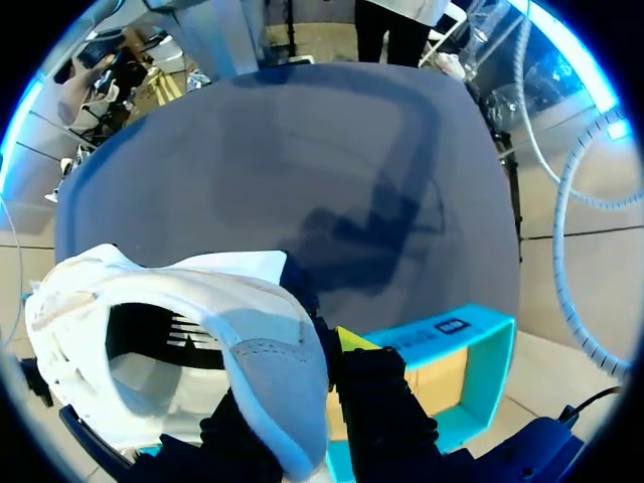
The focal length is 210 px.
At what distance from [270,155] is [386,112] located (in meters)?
0.280

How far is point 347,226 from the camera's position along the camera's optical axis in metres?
0.379

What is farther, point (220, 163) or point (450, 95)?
point (450, 95)

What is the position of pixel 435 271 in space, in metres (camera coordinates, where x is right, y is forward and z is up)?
(0.231, 0.382, -0.049)

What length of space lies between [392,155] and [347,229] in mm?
187

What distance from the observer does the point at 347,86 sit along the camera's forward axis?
0.395 metres

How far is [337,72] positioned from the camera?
396 millimetres

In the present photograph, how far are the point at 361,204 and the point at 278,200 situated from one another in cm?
15.3

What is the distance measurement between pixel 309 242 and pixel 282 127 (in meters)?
0.244

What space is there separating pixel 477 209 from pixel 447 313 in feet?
0.820

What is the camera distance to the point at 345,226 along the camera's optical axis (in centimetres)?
37.9

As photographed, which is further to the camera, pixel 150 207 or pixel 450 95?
pixel 450 95

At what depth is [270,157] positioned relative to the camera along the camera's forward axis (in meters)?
0.380

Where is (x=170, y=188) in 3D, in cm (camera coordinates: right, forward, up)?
(-32.5, 36.9, 12.6)

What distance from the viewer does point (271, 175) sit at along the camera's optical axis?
1.241ft

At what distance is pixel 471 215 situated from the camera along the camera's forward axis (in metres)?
0.393

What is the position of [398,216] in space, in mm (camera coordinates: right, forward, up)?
(150, 384, 57)

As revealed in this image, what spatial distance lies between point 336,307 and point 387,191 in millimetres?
238

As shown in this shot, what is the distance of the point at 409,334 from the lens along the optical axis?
32.7 centimetres

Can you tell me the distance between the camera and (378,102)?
1.302 ft
